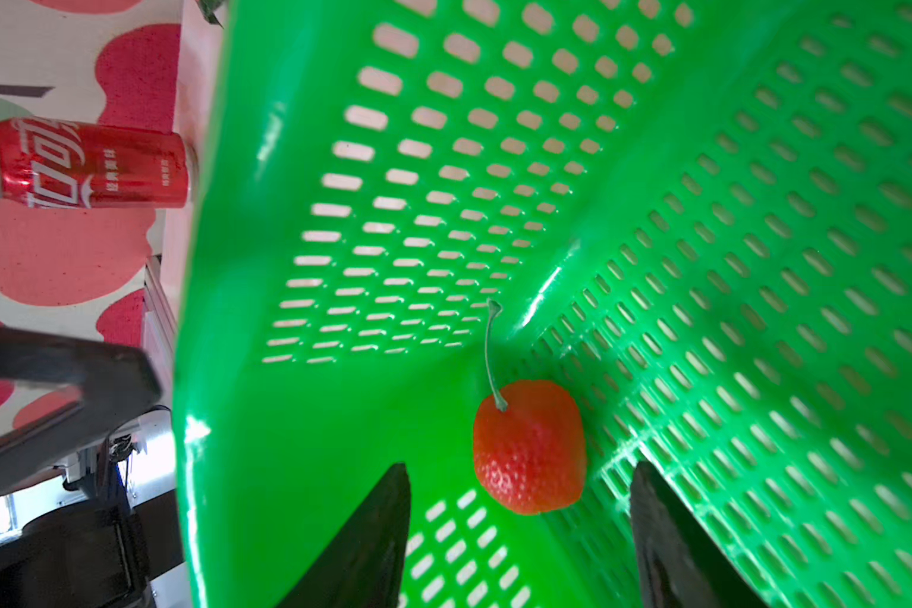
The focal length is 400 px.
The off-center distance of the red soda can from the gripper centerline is 13.1 inches to the left.
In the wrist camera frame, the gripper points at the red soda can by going up.
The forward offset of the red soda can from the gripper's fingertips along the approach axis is 9.8 inches.
